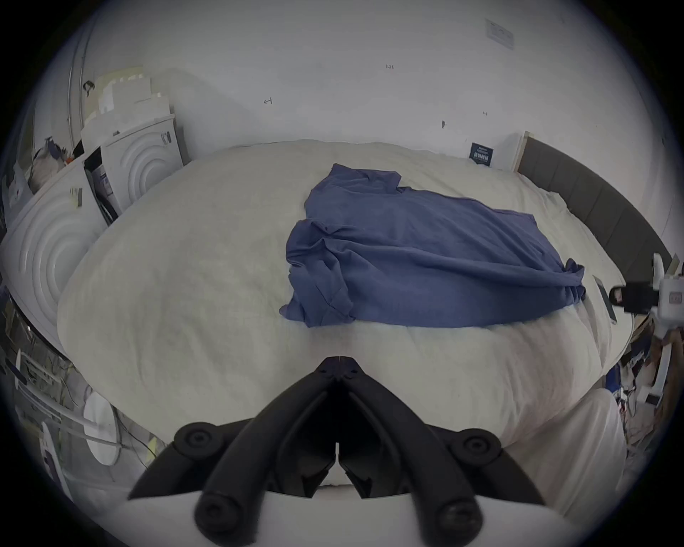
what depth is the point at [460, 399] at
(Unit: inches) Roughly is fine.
6 in.
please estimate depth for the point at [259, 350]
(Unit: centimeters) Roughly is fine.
Estimated at 18 cm.
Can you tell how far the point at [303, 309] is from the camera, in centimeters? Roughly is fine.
It's 20 cm away.
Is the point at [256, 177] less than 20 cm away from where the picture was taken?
Nope
